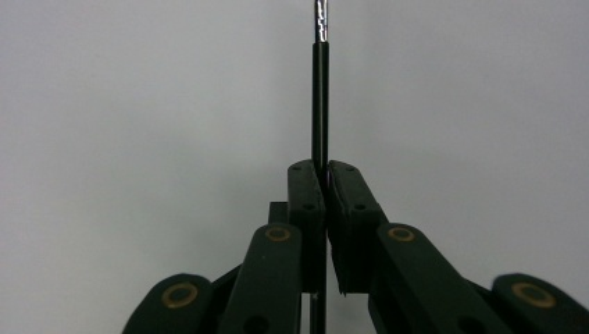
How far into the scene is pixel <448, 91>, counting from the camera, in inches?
5.2 inches
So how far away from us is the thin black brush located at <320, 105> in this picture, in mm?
87 millimeters
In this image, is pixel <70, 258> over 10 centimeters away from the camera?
yes
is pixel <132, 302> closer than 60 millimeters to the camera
no
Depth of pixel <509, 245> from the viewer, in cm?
12.7 centimeters
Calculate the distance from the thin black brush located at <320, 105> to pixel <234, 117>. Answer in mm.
57 millimeters
